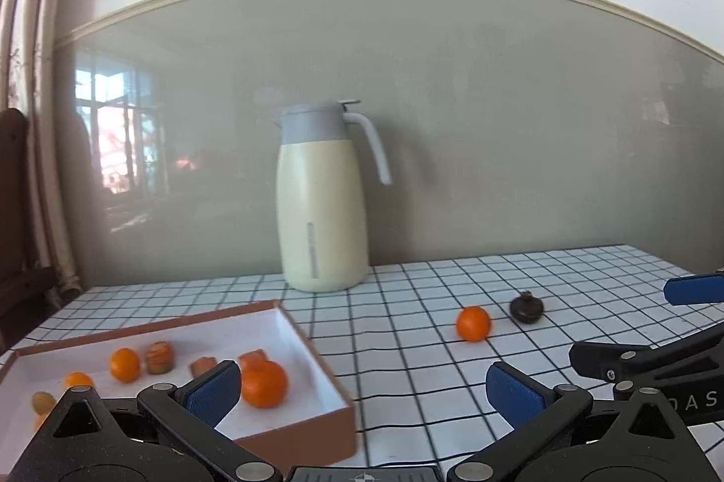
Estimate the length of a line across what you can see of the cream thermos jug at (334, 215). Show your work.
True size ≈ 27.3 cm
Edges: (334, 102), (334, 290)
Apparent size = 290 - 102 = 188 px
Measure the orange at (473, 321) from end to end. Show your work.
True size ≈ 3.8 cm
Edges: (473, 306), (473, 342)
Apparent size = 342 - 306 = 36 px
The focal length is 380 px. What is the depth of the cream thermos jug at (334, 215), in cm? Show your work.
Distance = focal length · true size / apparent size = 380 · 27.3 / 188 = 55.2 cm
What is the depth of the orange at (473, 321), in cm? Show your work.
Distance = focal length · true size / apparent size = 380 · 3.8 / 36 = 40.1 cm
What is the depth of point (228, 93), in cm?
58.3
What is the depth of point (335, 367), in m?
0.362
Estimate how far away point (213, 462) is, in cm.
6.2
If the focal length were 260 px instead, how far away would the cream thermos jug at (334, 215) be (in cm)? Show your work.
Distance = focal length · true size / apparent size = 260 · 27.3 / 188 = 37.8 cm
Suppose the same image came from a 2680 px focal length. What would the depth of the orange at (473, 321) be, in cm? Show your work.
Distance = focal length · true size / apparent size = 2680 · 3.8 / 36 = 282.9 cm
